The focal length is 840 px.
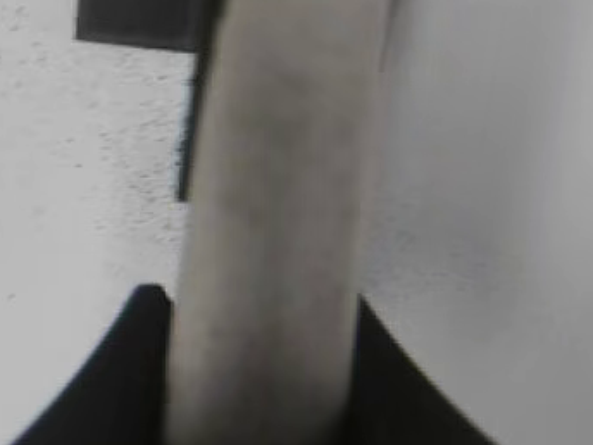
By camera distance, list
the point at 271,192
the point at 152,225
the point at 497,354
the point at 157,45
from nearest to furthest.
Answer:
the point at 271,192
the point at 157,45
the point at 152,225
the point at 497,354

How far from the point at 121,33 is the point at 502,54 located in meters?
0.097

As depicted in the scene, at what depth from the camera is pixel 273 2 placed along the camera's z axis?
8.4cm

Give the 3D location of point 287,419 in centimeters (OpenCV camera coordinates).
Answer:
(-0.1, 2.0, 8.5)

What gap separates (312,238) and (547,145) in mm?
159

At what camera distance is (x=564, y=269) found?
24.3cm

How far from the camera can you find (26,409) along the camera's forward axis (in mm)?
245

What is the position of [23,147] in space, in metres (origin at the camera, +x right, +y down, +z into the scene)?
(-0.071, -0.020, 0.217)

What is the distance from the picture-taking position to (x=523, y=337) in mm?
250

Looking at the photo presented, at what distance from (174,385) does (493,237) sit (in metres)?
0.165

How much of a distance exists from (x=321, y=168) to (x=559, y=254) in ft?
0.563

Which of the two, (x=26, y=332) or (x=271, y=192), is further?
(x=26, y=332)

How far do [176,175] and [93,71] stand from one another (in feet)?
0.114

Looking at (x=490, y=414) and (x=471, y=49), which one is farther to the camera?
(x=490, y=414)

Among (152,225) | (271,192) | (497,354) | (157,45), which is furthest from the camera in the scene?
(497,354)

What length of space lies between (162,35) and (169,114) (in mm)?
22

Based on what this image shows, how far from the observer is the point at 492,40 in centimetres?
21.7

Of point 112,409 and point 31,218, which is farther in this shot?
point 31,218

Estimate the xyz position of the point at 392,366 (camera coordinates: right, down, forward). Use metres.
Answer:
(0.011, 0.016, 0.096)

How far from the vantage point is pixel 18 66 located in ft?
0.686

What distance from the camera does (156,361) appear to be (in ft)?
0.315

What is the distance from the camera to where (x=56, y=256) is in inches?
9.00

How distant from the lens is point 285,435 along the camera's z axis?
0.279 ft
